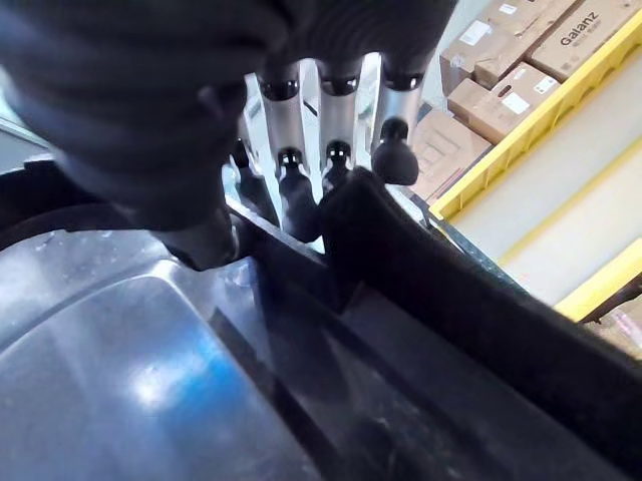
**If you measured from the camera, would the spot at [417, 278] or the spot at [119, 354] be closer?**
The spot at [417, 278]

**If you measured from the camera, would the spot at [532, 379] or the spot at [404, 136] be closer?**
The spot at [532, 379]

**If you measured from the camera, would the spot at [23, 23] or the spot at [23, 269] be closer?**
The spot at [23, 23]

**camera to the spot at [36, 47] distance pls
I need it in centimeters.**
Approximately 4.5 cm

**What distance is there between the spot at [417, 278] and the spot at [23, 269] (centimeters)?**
Approximately 22.6 cm

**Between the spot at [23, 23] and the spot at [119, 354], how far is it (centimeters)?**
Approximately 15.3 cm

